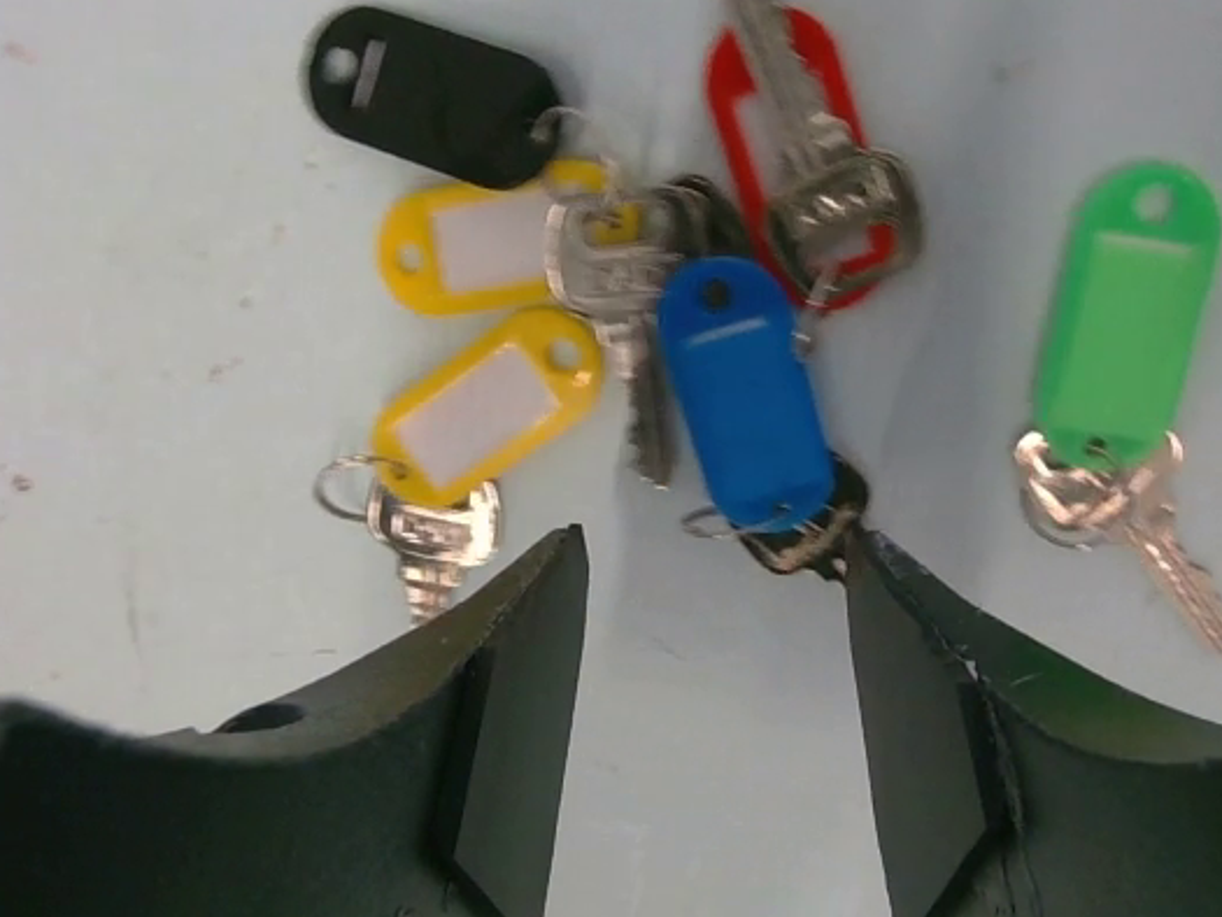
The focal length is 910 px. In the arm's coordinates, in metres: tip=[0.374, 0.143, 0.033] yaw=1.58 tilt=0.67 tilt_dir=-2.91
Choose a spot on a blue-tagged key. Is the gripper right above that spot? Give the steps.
Blue-tagged key: pixel (741, 380)
Where the gripper would land: (727, 526)
Offset right in the image ≈ 0.003 m
Offset up in the image ≈ 0.026 m
Image right, in the arm's axes = (cos(yaw), sin(yaw)) = (cos(1.58), sin(1.58)) = (-0.009, 1.000)
Image up, in the arm's axes = (-sin(yaw), cos(yaw)) = (-1.000, -0.009)
Move = offset right × image right + offset up × image up = 0.003 × (-0.009, 1.000) + 0.026 × (-1.000, -0.009) = (-0.026, 0.003) m
New position = tip + move = (0.374, 0.143) + (-0.026, 0.003) = (0.348, 0.146) m
Length of the move = √((-0.026)² + 0.003²) = 0.026 m
Lined up (within 0.02 m)? 0.026 ≥ 0.02, so no
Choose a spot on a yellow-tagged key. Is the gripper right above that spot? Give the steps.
Yellow-tagged key: pixel (529, 380)
Where the gripper would land: (727, 526)
Offset right in the image ≈ -0.036 m
Offset up in the image ≈ 0.024 m
Image right, in the arm's axes = (cos(yaw), sin(yaw)) = (cos(1.58), sin(1.58)) = (-0.009, 1.000)
Image up, in the arm's axes = (-sin(yaw), cos(yaw)) = (-1.000, -0.009)
Move = offset right × image right + offset up × image up = -0.036 × (-0.009, 1.000) + 0.024 × (-1.000, -0.009) = (-0.024, -0.036) m
New position = tip + move = (0.374, 0.143) + (-0.024, -0.036) = (0.350, 0.107) m
Length of the move = √((-0.024)² + (-0.036)²) = 0.043 m
Lined up (within 0.02 m)? 0.043 ≥ 0.02, so no
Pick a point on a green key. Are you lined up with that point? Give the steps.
Green key: pixel (1144, 236)
Where the gripper would land: (727, 526)
Offset right in the image ≈ 0.065 m
Offset up in the image ≈ 0.049 m
Image right, in the arm's axes = (cos(yaw), sin(yaw)) = (cos(1.58), sin(1.58)) = (-0.009, 1.000)
Image up, in the arm's axes = (-sin(yaw), cos(yaw)) = (-1.000, -0.009)
Move = offset right × image right + offset up × image up = 0.065 × (-0.009, 1.000) + 0.049 × (-1.000, -0.009) = (-0.050, 0.065) m
New position = tip + move = (0.374, 0.143) + (-0.050, 0.065) = (0.324, 0.208) m
Length of the move = √((-0.050)² + 0.065²) = 0.082 m
Lined up (within 0.02 m)? 0.082 ≥ 0.02, so no
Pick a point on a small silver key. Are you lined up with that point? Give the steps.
Small silver key: pixel (839, 185)
Where the gripper would land: (727, 526)
Offset right in the image ≈ 0.019 m
Offset up in the image ≈ 0.058 m
Image right, in the arm's axes = (cos(yaw), sin(yaw)) = (cos(1.58), sin(1.58)) = (-0.009, 1.000)
Image up, in the arm's axes = (-sin(yaw), cos(yaw)) = (-1.000, -0.009)
Move = offset right × image right + offset up × image up = 0.019 × (-0.009, 1.000) + 0.058 × (-1.000, -0.009) = (-0.058, 0.018) m
New position = tip + move = (0.374, 0.143) + (-0.058, 0.018) = (0.316, 0.161) m
Length of the move = √((-0.058)² + 0.018²) = 0.061 m
Lined up (within 0.02 m)? 0.061 ≥ 0.02, so no
